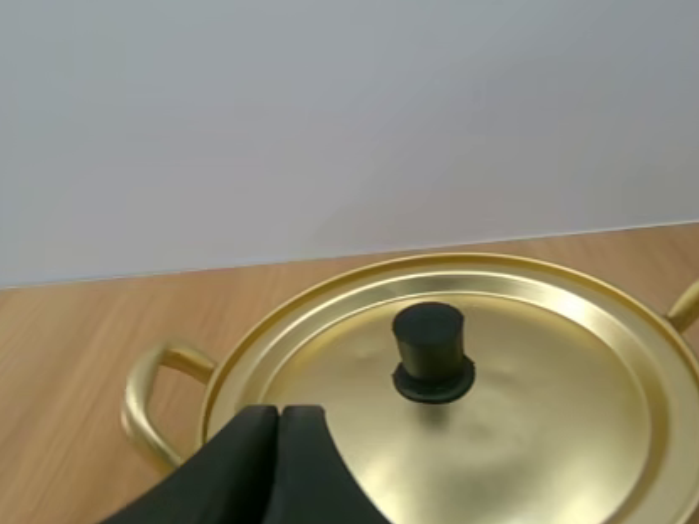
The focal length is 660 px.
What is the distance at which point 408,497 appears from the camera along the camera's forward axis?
18.8 cm

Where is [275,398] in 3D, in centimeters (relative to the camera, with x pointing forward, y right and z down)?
(24.0, -2.7, 5.0)

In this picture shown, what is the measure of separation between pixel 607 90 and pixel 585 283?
0.168 metres

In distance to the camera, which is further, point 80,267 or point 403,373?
point 80,267

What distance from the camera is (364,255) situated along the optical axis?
1.452 feet

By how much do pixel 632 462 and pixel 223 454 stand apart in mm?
146

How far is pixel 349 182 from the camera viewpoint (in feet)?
1.377

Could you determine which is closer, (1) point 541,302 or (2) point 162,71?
(1) point 541,302

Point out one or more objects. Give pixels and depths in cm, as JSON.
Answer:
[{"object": "black knob", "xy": [435, 349], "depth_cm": 20.6}]

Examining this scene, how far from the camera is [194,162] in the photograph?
41.7 cm

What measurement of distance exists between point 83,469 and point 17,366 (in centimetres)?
11.5

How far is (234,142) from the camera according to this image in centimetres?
40.8

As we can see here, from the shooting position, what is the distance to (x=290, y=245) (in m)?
0.448

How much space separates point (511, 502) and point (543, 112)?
0.267 meters

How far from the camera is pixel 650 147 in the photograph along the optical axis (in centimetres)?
39.4

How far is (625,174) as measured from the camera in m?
0.404

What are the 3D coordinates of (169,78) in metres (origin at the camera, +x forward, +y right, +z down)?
(0.388, -0.106, -0.109)

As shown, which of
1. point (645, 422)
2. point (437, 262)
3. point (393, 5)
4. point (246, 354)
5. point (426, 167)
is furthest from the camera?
point (426, 167)
